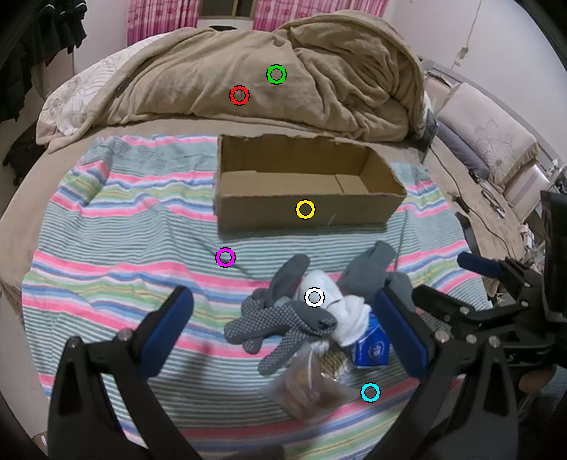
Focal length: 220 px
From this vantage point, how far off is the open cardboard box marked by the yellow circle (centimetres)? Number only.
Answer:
24.7
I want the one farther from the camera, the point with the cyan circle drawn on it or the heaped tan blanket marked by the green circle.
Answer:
heaped tan blanket marked by the green circle
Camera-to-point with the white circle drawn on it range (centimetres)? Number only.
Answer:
22.0
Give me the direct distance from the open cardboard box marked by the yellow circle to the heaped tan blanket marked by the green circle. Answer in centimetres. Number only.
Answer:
40.0
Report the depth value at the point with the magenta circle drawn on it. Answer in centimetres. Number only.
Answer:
23.8
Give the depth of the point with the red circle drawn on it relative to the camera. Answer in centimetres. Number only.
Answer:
44.0
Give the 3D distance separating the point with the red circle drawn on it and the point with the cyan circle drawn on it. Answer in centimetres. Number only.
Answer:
60.7
